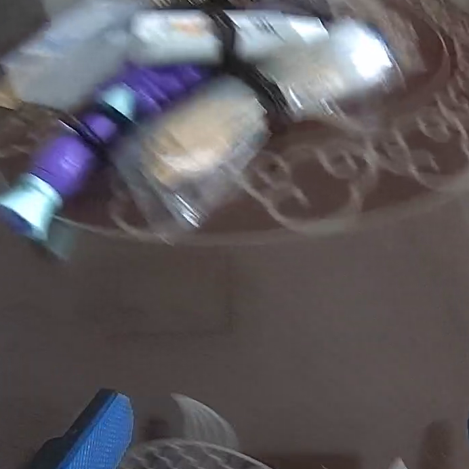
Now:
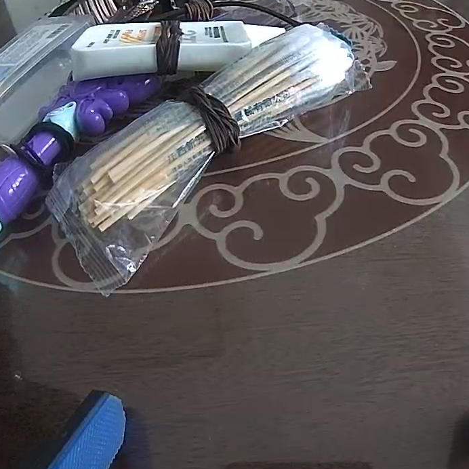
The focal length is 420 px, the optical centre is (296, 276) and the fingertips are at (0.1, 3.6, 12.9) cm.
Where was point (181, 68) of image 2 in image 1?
[236, 54]
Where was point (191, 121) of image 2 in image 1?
[249, 97]
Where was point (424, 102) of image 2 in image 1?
[449, 100]
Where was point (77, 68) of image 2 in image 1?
[132, 50]
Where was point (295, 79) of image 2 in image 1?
[339, 71]
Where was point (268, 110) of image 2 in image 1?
[315, 96]
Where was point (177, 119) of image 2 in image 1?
[236, 94]
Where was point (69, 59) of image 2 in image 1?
[124, 37]
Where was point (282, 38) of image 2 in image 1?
[328, 34]
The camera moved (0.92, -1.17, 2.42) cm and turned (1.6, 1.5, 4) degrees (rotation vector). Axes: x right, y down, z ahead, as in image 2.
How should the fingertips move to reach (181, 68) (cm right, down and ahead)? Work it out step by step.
Same point in image 1: (236, 54)
Lens distortion: too large to triangulate
Estimated depth ~ 16.7 cm
Right of the camera ~ -5.2 cm
Down from the camera ~ -9.4 cm
From the fingertips = (right, down, depth) - fingertips = (-5.2, -9.4, 16.7) - (0.1, 3.6, 12.9) = (-5.3, -13.0, 3.8) cm
Between the fingers? no
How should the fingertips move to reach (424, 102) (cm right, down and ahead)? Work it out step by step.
Same point in image 1: (449, 100)
Lens distortion: too large to triangulate
Estimated depth ~ 18.7 cm
Right of the camera ~ 6.3 cm
Down from the camera ~ -8.6 cm
From the fingertips = (right, down, depth) - fingertips = (6.3, -8.6, 18.7) - (0.1, 3.6, 12.9) = (6.2, -12.2, 5.8) cm
Between the fingers? no
